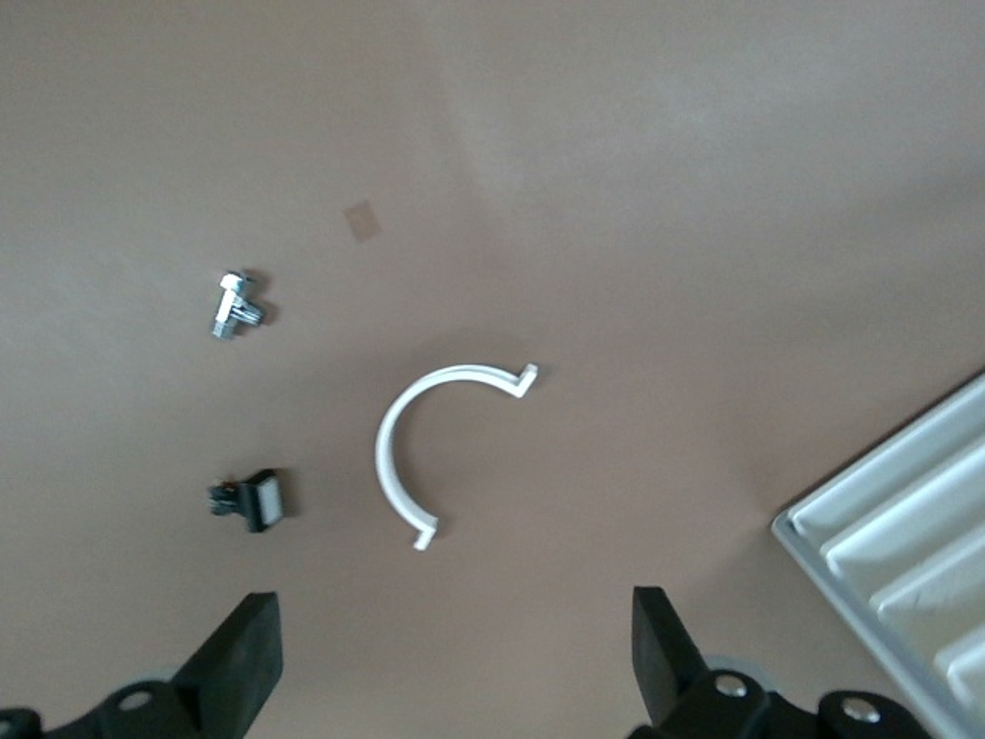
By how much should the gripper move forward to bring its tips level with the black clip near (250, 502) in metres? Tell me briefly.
Looks like 0.357 meters.
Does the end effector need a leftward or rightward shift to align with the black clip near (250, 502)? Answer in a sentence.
For the black clip near (250, 502), it's left.
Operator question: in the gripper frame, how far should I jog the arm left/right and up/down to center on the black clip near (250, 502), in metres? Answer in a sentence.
The gripper should go 0.210 meters left and 0.082 meters down.
